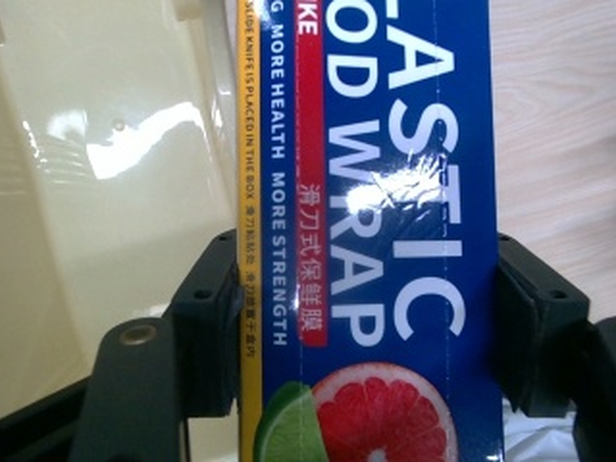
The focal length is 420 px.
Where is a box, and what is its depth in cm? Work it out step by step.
Pixel: (366, 206)
Edges: (239, 231), (495, 228)
Apparent span = √((495 - 239)² + (231 - 228)²) = 256 px
Real span ≈ 5.3 cm
Depth = focal length × real span / apparent span = 420 × 5.3 / 256 = 8.7 cm
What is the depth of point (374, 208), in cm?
8.5
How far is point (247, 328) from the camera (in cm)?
8.2
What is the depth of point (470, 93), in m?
0.088
